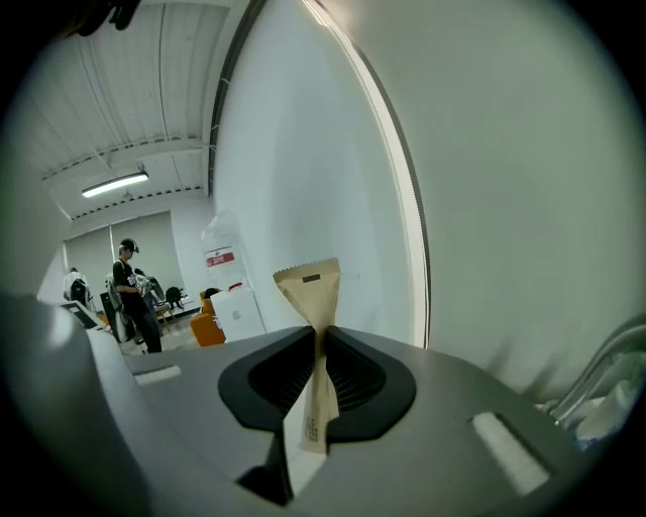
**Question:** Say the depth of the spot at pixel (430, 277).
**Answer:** It's 29 centimeters away.

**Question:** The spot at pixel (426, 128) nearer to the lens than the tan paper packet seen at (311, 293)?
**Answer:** no

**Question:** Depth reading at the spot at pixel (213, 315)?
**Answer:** 139 centimeters, roughly.

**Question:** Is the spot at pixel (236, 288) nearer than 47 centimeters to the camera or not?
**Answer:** no

